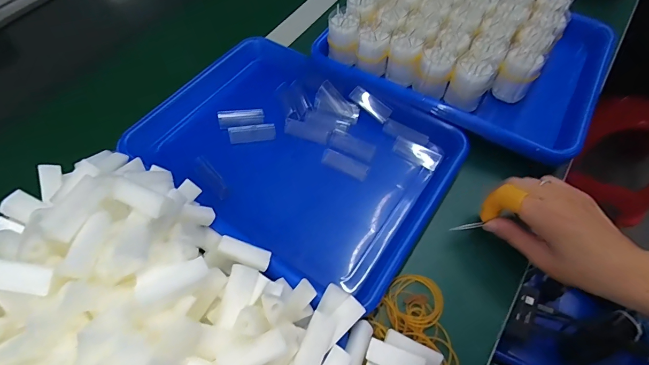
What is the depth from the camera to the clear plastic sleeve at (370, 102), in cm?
42.9
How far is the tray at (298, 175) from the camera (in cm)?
40.2
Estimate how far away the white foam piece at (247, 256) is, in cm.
30.4
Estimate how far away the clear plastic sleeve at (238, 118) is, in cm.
42.8
